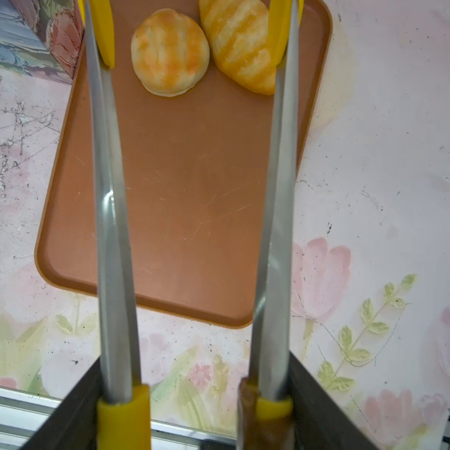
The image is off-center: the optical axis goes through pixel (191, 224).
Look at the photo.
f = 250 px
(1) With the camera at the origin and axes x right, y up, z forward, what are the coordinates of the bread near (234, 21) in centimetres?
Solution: (4.2, 18.6, 25.3)
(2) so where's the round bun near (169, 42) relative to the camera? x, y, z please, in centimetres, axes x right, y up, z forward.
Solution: (-2.2, 16.0, 24.4)
